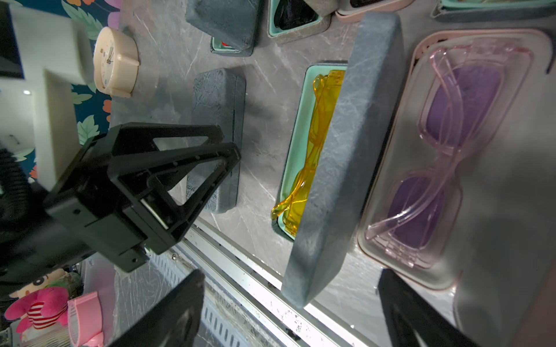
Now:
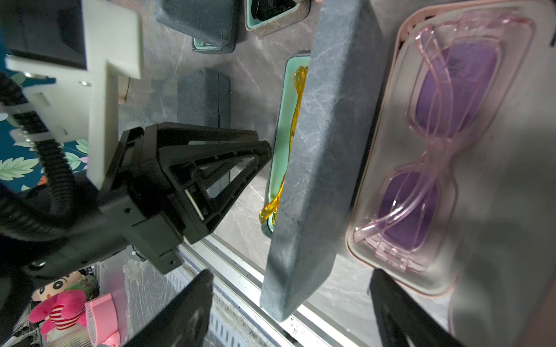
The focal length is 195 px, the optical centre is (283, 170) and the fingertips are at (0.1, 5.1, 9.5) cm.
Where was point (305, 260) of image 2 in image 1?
[327, 250]
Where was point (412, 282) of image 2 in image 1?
[418, 277]
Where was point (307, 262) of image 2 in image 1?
[328, 253]
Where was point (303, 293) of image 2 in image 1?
[321, 282]
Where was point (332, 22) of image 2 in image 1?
[370, 38]
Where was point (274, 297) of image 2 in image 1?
[298, 283]
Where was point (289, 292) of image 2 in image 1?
[312, 278]
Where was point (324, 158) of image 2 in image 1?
[354, 155]
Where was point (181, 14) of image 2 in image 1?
[210, 17]
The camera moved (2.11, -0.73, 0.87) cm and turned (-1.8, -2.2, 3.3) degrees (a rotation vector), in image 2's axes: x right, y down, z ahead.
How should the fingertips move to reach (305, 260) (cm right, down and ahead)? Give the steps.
Match in image 1: (327, 250)
Lens distortion: small
Corrected for the turn = (327, 250) rotated by (1.8, 2.2, -3.3) degrees = (339, 241)
Disparity in x = 339 − 305 = 34 px
Pixels from centre = 339 − 283 = 56 px
Depth = (focal length × move right − pixels from centre × move ahead) / disparity = (195 × 2.11 − 56 × 0.87) / 34 = (411.45 − 48.72) / 34 = 362.73 / 34 = 10.7 cm
Right of the camera ≈ 1.2 cm
Down from the camera ≈ 4.6 cm
From the fingertips = (right, down, depth) − fingertips = (1.2, 4.6, 10.7) − (0.1, 5.1, 9.5) = (1.1, -0.5, 1.2) cm
Between the fingers? maybe
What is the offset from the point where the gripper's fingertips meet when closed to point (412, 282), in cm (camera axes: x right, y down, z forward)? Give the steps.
Match in image 1: (418, 277)
Lens distortion: small
Corrected for the turn = (418, 277) rotated by (1.8, 2.2, -3.3) degrees = (433, 264)
Disparity in x = 433 − 412 = 21 px
Pixels from centre = 433 − 283 = 150 px
Depth = (focal length × move right − pixels from centre × move ahead) / disparity = (195 × 2.11 − 150 × 0.87) / 21 = (411.45 − 130.5) / 21 = 280.95 / 21 = 13.4 cm
Right of the camera ≈ 8.9 cm
Down from the camera ≈ 7.2 cm
From the fingertips = (right, down, depth) − fingertips = (8.9, 7.2, 13.4) − (0.1, 5.1, 9.5) = (8.8, 2.1, 3.9) cm
Between the fingers? no
